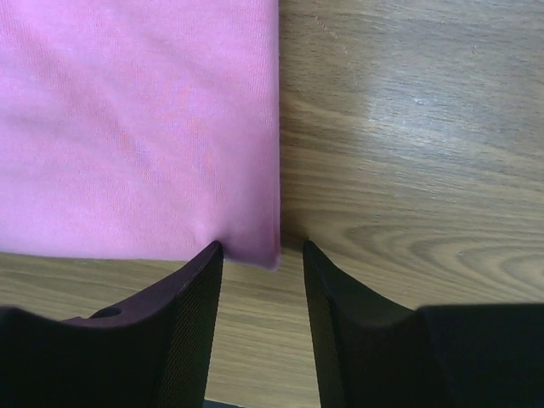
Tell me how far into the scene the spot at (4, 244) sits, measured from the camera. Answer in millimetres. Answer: Roughly 157 mm from the viewpoint.
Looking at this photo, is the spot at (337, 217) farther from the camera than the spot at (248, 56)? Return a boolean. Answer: True
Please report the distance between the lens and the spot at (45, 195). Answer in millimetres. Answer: 139 mm or so.
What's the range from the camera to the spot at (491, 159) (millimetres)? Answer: About 120 mm.
